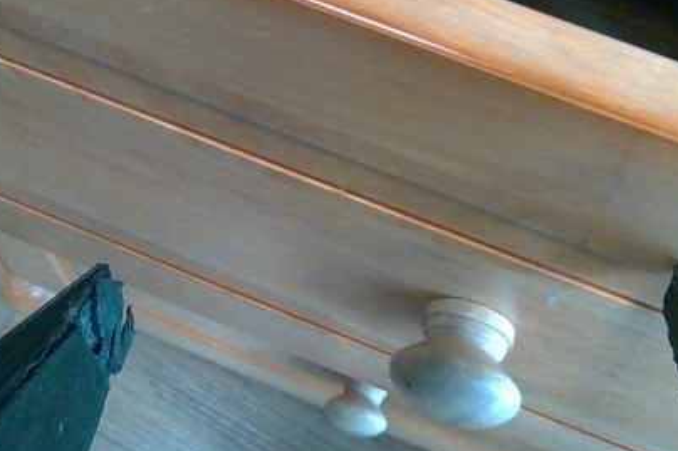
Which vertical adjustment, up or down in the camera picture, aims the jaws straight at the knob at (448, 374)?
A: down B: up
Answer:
A
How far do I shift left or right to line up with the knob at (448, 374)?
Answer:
right: 1.3 cm
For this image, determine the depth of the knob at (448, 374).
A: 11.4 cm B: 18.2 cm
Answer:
A
